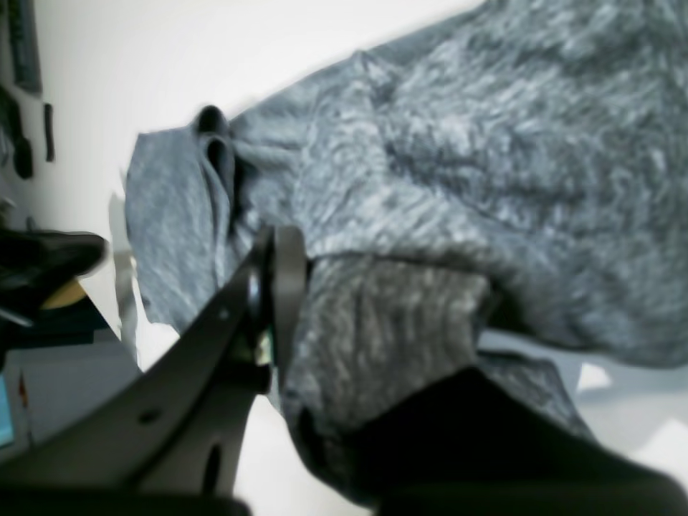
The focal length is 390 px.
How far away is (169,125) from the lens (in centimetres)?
26.6

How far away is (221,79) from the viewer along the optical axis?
0.722 feet

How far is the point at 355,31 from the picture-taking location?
163 mm

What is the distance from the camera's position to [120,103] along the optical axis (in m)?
0.312

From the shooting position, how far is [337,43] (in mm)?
169
